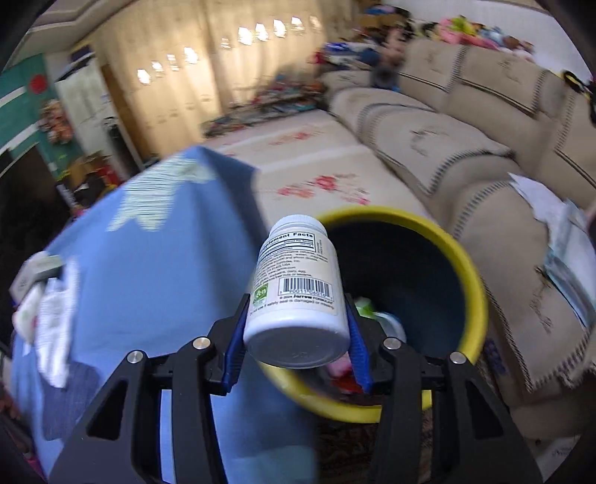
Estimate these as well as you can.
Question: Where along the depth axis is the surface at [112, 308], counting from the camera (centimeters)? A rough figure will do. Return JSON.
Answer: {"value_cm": 18}

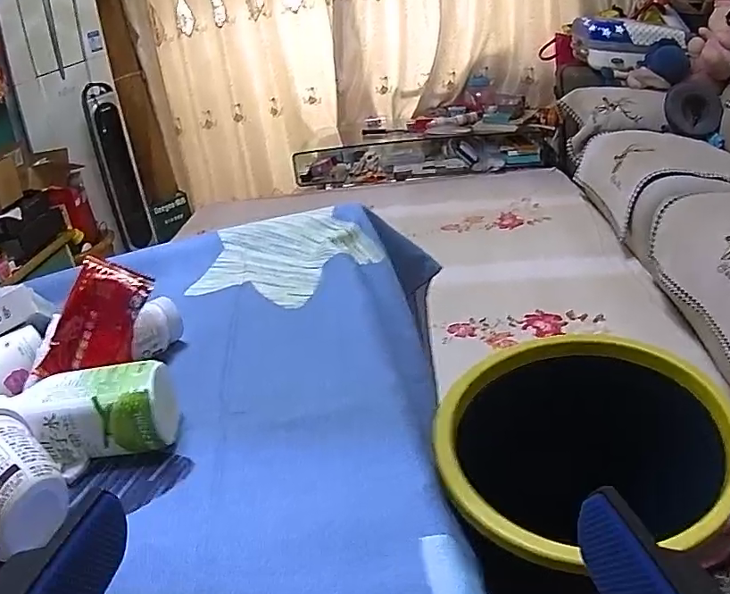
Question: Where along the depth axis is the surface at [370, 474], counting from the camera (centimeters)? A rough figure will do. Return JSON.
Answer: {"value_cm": 29}

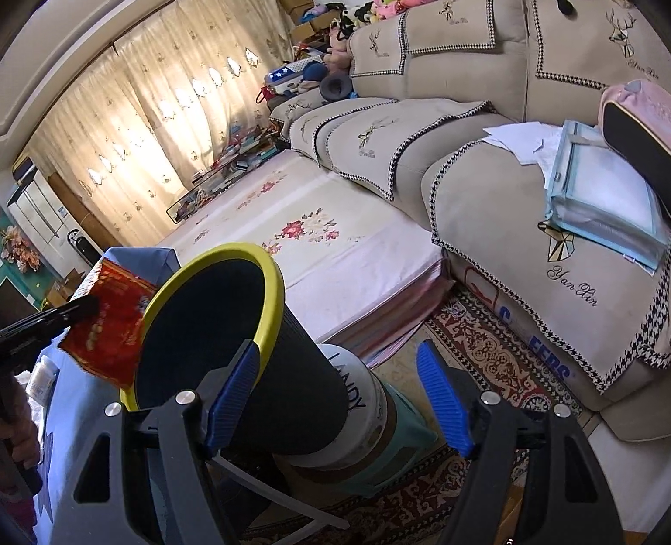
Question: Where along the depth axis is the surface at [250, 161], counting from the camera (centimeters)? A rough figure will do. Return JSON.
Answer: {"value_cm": 221}

